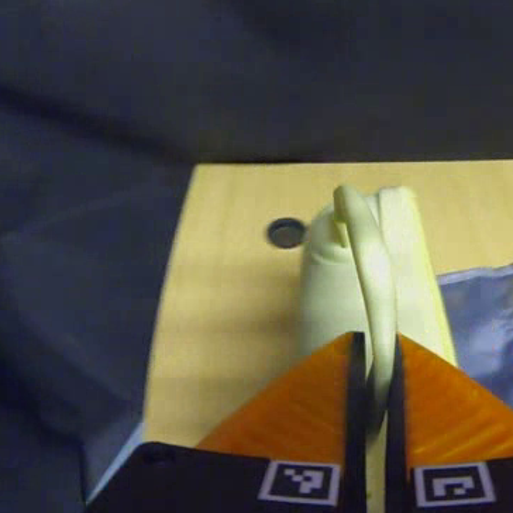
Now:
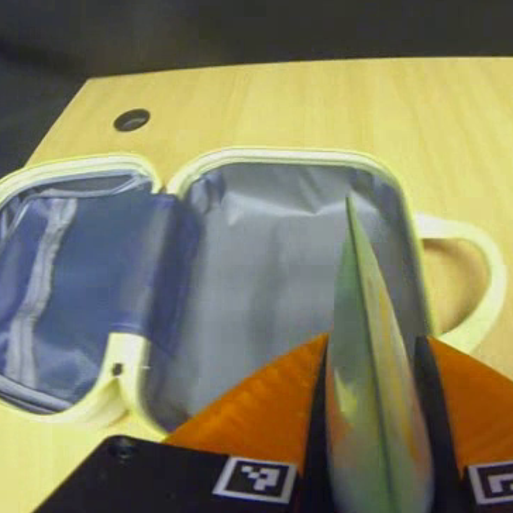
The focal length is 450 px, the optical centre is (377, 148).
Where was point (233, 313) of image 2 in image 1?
hidden
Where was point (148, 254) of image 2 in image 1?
hidden
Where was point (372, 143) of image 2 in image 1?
out of view
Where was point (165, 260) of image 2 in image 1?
hidden
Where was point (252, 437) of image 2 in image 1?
on the gripper
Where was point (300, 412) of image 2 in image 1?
on the gripper
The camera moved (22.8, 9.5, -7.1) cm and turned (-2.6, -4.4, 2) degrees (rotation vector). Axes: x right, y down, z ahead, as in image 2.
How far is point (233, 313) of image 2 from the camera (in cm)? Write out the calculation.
Same point in image 1: hidden, so can't triangulate
Depth by eye ≈ 33.9 cm
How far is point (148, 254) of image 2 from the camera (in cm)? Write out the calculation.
Same point in image 1: hidden, so can't triangulate
Depth by eye ≈ 31.8 cm
